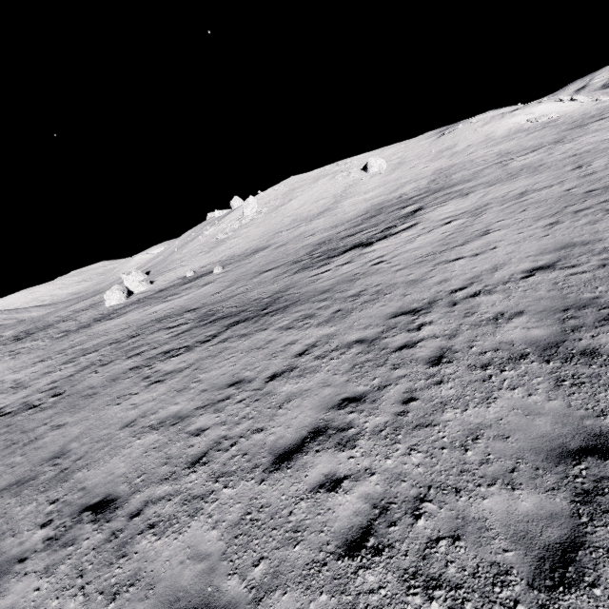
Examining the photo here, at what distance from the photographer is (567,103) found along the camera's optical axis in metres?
44.4

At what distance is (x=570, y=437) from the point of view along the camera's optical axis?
4.36m

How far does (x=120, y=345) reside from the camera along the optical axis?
19266mm

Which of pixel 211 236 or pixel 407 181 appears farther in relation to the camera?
pixel 211 236

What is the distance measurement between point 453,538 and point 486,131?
5727 cm

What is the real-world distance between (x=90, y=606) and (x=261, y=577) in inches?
111

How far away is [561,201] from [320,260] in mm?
12834

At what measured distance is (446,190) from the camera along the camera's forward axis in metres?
27.0

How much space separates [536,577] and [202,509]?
4.95 m

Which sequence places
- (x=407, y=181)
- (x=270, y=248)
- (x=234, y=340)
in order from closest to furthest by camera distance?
(x=234, y=340)
(x=270, y=248)
(x=407, y=181)

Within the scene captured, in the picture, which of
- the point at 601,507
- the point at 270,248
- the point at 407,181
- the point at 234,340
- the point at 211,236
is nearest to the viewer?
the point at 601,507

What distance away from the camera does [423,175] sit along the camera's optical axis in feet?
127

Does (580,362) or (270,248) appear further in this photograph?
(270,248)

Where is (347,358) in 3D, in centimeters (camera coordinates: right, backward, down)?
(120, -842, 149)

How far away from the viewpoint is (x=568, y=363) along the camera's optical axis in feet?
18.3

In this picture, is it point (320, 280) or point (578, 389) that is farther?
point (320, 280)

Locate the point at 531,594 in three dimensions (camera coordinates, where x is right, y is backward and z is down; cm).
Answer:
(229, -307, 292)

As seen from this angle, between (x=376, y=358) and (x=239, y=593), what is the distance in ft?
17.5

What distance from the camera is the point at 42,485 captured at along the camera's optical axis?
8109 millimetres

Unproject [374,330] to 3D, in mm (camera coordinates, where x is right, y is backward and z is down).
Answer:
(2137, -9305, 800)

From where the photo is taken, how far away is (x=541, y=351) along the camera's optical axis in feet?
20.0

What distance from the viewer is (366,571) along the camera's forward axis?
12.3ft

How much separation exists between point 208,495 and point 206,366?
6.02m
